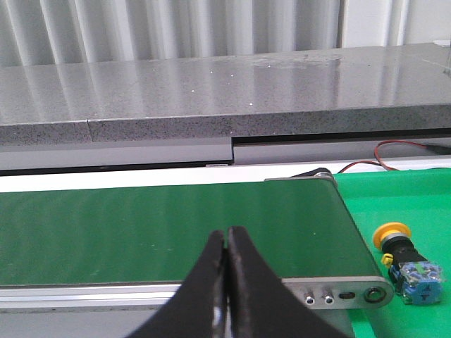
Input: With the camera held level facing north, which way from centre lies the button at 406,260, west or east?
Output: East.
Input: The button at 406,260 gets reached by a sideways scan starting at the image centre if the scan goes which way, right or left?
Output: Right.
